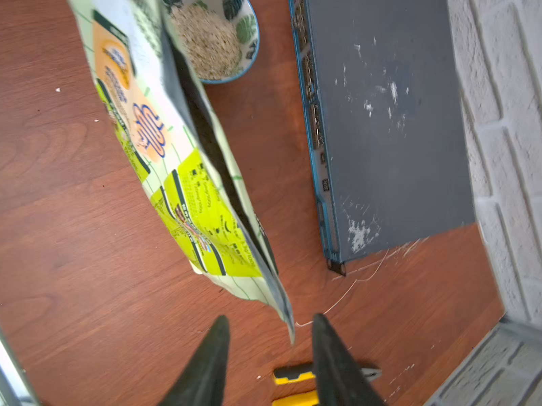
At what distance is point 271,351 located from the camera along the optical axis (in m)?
0.32

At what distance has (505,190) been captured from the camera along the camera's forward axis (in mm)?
450

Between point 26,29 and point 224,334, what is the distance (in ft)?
1.16

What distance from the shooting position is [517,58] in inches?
14.41

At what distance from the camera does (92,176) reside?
0.25 meters

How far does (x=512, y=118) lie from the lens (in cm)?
39.9

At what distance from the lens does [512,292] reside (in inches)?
19.72

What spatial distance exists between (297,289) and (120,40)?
31.6 cm

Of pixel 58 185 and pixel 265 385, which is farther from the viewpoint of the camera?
pixel 265 385

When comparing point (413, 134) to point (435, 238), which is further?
point (435, 238)

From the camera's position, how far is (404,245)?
415 millimetres

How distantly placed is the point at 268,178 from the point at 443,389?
0.48 metres

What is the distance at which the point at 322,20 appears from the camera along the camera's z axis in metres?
0.31

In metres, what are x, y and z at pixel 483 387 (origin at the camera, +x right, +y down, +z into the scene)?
(0.363, 0.295, 0.391)

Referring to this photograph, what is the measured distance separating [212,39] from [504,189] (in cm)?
58.8

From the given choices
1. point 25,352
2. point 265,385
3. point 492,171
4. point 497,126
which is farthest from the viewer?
point 492,171

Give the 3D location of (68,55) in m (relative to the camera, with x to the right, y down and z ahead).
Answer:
(-0.221, -0.150, 0.248)

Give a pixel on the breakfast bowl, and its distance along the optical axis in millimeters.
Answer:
(248, 33), 271 millimeters
